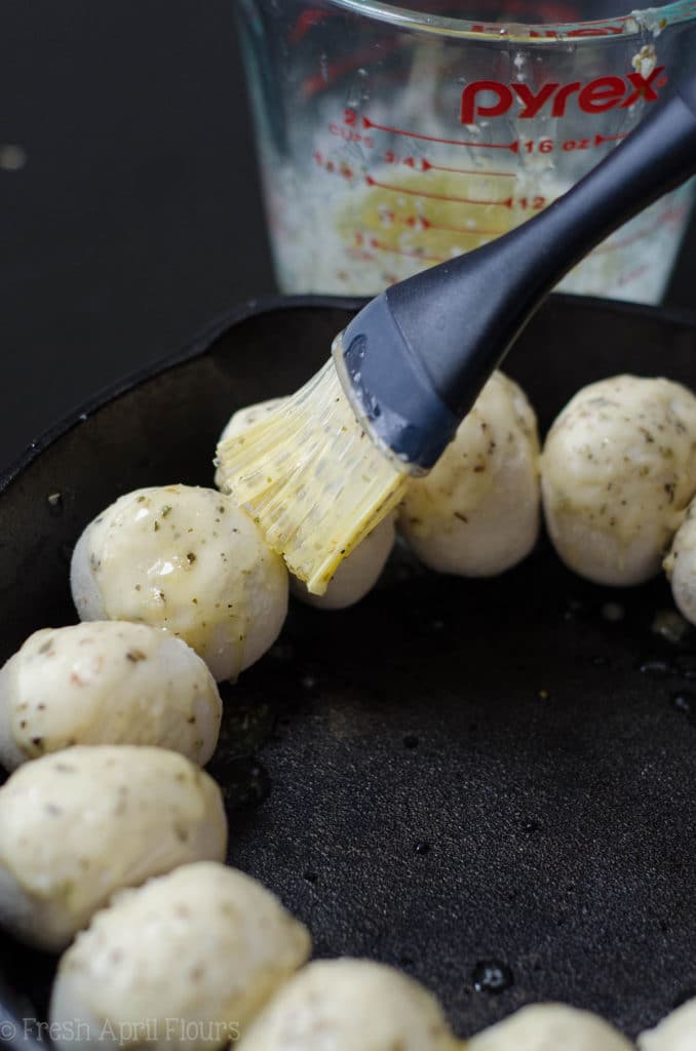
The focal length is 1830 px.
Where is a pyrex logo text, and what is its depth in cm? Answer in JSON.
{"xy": [562, 95], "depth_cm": 40.3}
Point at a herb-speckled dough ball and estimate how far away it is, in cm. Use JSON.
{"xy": [184, 574], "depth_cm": 35.9}
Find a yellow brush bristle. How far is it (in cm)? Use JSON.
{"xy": [311, 479], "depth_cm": 36.2}
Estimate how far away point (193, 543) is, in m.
0.36
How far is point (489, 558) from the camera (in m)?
0.40
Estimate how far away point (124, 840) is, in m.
0.32
